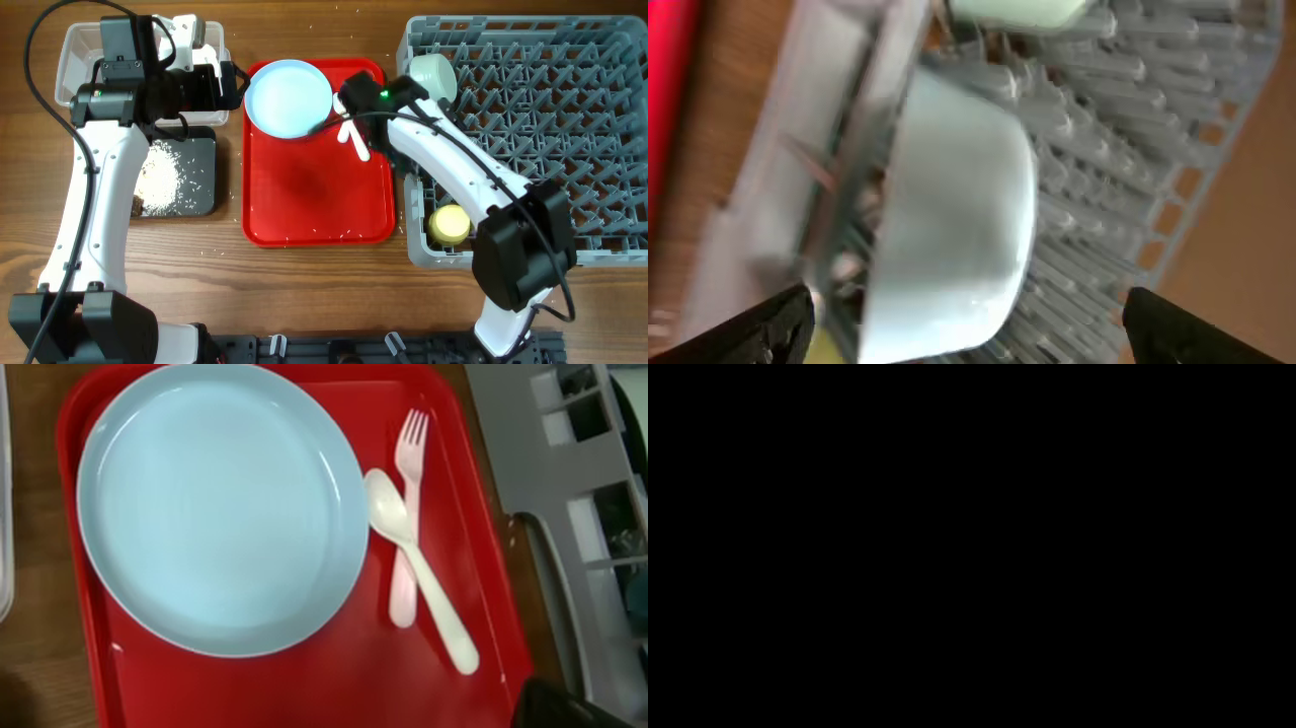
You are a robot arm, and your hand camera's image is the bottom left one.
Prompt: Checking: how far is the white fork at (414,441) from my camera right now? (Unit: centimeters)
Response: 41.9cm

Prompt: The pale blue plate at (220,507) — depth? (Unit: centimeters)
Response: 34.4cm

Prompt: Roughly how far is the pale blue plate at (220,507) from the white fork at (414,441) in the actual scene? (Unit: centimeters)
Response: 16.1cm

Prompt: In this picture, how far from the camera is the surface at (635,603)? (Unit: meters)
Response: 0.397m

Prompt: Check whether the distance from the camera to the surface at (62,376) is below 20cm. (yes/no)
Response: no

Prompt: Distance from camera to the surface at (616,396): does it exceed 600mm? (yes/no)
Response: no

